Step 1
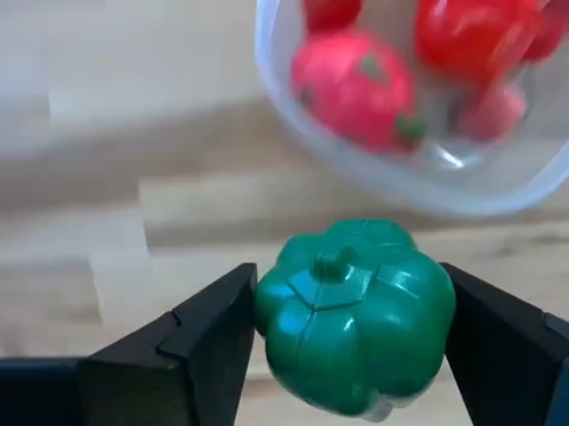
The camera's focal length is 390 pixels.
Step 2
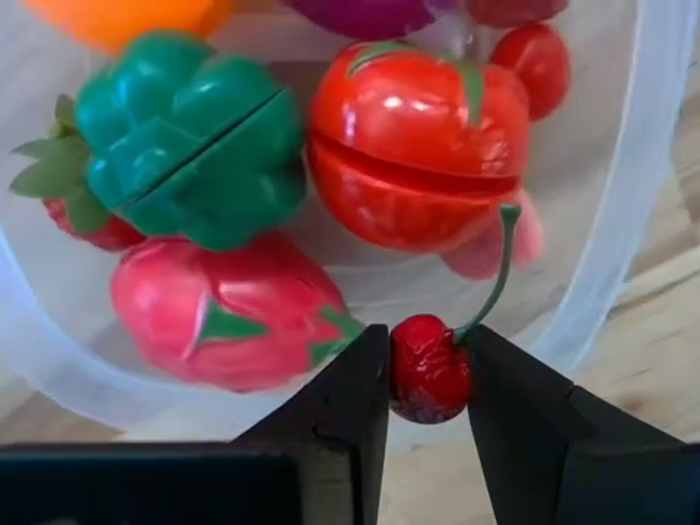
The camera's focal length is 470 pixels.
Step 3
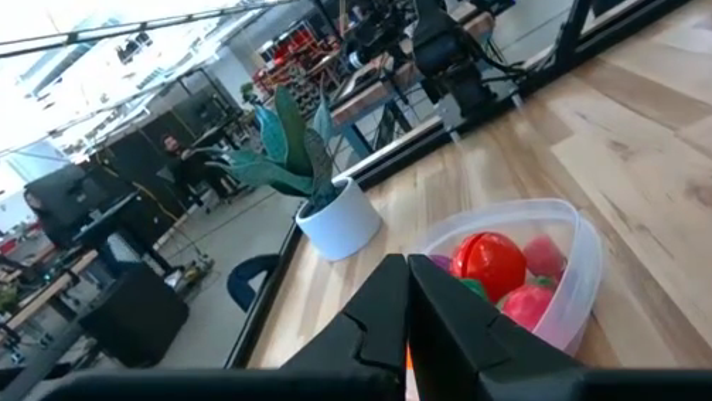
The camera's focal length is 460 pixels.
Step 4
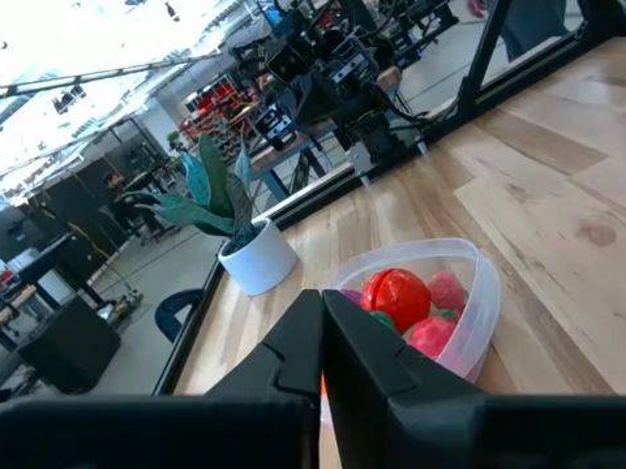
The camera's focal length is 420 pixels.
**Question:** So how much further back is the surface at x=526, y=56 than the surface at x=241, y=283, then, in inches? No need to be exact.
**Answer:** 5

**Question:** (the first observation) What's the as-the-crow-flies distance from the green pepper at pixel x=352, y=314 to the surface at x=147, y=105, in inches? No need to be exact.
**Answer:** 8

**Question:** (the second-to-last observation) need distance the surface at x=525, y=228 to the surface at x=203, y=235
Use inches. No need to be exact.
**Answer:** 188

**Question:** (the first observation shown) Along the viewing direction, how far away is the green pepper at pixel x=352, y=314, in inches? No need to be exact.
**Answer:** 3

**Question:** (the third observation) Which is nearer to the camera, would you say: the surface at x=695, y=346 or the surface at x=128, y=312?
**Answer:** surface at x=695, y=346

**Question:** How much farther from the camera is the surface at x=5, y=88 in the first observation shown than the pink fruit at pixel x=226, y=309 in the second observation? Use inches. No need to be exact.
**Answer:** 4

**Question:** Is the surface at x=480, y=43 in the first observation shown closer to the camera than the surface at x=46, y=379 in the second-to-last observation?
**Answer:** Yep.

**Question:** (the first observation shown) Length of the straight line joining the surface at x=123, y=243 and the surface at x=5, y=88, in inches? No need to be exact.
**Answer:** 4

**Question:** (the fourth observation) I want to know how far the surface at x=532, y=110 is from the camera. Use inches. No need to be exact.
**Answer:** 23

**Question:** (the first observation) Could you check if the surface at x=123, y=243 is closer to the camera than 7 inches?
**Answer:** Nope.

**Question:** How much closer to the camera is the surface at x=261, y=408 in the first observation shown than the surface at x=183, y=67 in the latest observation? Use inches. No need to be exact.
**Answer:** 174

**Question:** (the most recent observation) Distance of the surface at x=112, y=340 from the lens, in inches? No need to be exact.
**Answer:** 142

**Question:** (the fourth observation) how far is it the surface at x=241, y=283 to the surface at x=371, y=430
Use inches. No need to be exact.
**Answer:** 22

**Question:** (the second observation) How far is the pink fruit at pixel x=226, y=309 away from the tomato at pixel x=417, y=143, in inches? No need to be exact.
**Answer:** 3

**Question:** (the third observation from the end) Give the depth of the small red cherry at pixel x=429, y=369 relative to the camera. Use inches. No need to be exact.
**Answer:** 4

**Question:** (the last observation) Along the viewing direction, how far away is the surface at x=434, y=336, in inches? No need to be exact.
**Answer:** 11

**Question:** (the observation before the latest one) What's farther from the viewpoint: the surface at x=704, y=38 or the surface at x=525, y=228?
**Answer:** surface at x=704, y=38

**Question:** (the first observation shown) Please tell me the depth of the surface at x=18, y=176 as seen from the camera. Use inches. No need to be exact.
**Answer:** 10

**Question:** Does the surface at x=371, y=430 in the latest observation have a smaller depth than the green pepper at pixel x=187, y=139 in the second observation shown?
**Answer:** Yep.

